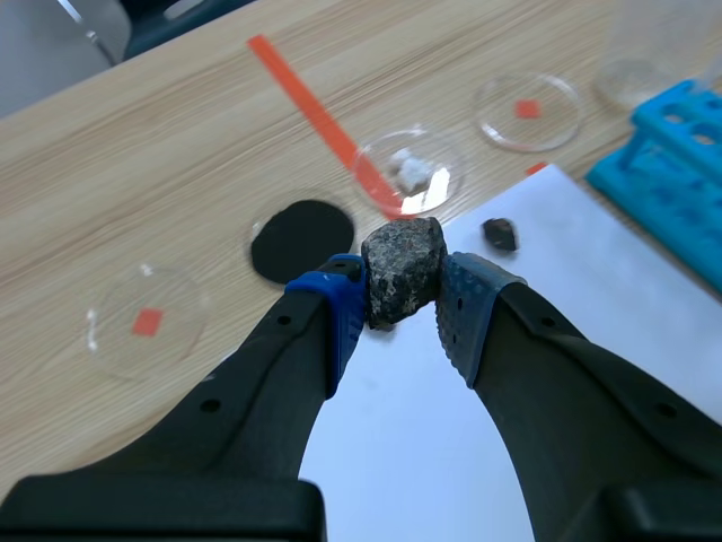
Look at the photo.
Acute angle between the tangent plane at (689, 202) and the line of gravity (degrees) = 87 degrees
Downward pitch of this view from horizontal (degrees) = 60 degrees
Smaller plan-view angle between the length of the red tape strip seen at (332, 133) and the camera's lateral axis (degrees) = 60 degrees
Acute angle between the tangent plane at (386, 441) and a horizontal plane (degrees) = 0 degrees
